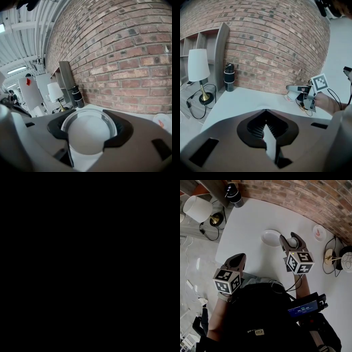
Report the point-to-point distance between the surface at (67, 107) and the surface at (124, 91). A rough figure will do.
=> 657 millimeters
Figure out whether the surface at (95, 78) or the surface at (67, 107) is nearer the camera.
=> The surface at (95, 78)
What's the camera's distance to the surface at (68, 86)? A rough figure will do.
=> 612 millimeters
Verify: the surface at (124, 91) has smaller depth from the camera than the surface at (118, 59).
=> No
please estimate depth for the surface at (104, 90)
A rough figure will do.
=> 392 millimeters
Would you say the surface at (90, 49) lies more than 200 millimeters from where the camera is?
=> Yes
